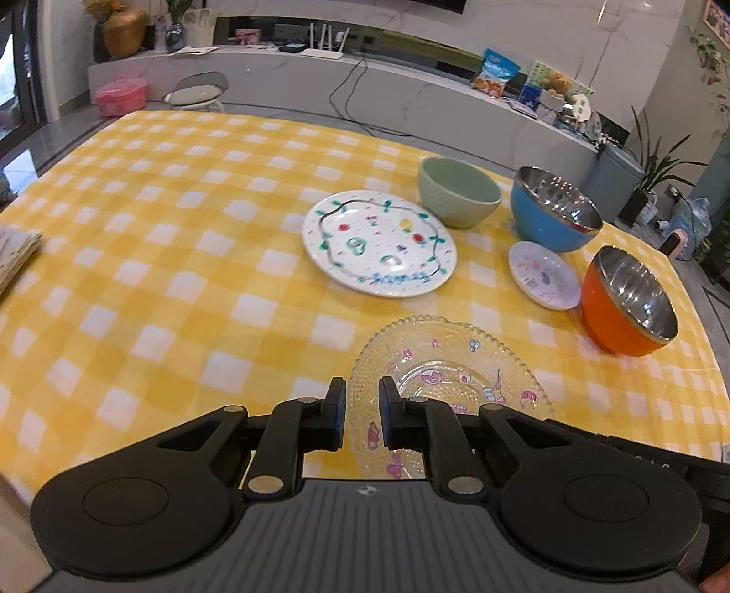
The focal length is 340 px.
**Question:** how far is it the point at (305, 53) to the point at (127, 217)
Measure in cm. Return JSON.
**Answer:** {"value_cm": 150.6}

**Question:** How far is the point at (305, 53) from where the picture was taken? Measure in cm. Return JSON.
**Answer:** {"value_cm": 129.5}

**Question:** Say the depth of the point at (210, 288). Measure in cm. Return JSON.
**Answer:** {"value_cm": 25.5}

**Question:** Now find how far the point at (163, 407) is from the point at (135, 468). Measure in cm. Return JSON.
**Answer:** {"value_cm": 15.9}

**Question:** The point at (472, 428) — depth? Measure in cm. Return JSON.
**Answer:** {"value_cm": 9.2}

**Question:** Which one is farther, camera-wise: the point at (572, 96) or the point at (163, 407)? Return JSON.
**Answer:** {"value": "point at (572, 96)"}

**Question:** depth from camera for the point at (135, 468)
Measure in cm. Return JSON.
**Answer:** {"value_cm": 5.5}

